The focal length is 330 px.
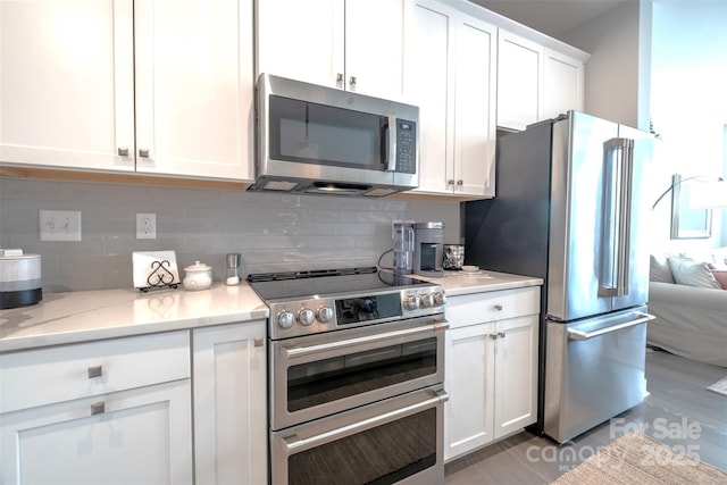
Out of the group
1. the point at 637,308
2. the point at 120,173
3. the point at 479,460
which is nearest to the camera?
the point at 120,173

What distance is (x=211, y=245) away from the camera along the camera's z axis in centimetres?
167

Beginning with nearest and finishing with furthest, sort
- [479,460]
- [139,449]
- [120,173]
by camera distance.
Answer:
[139,449] → [120,173] → [479,460]

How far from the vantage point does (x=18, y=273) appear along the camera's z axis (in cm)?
112

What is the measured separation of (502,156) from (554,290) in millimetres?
895

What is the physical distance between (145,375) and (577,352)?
2042mm

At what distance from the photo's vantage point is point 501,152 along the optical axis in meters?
2.14

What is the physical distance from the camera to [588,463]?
1.69 m

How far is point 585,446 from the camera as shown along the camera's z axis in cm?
184

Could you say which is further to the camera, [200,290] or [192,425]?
[200,290]

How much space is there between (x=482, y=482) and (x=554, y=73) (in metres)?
2.68

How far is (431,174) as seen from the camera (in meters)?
1.94

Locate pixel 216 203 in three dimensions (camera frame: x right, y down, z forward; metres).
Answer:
(-0.75, -0.20, 1.68)

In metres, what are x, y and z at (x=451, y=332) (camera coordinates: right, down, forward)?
(0.43, 0.44, 1.60)

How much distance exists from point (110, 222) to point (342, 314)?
44.8 inches

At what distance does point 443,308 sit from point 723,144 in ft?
21.6

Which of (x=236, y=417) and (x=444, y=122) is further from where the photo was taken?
(x=444, y=122)

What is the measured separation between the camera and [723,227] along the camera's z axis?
5152 mm

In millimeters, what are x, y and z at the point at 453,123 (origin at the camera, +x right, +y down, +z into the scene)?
(548, -723, 1998)

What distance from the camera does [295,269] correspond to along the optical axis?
74.3 inches

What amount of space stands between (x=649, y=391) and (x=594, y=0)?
290 centimetres

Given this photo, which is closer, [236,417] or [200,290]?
[236,417]

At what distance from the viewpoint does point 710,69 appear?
340 centimetres
